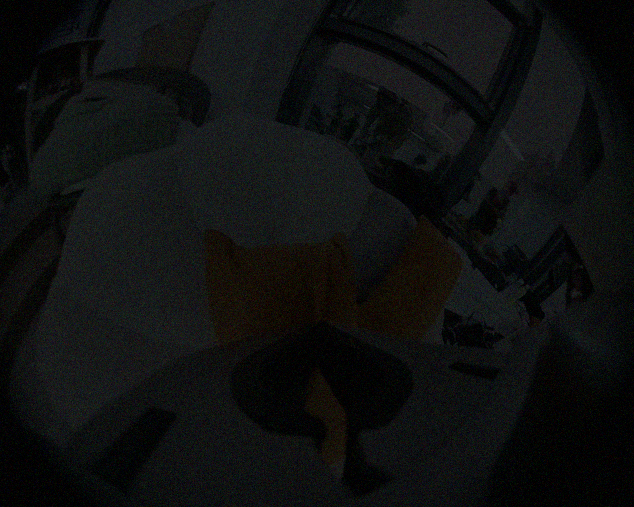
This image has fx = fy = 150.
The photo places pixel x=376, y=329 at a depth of 260 mm.
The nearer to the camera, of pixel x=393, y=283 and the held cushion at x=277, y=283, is the held cushion at x=277, y=283.
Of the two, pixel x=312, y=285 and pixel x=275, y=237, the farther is pixel x=275, y=237.
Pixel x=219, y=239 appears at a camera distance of 126 mm.
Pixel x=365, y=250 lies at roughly 379 mm from the camera.
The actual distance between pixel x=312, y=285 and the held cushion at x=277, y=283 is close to 28 mm.
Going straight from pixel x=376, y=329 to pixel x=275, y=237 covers 277 mm.
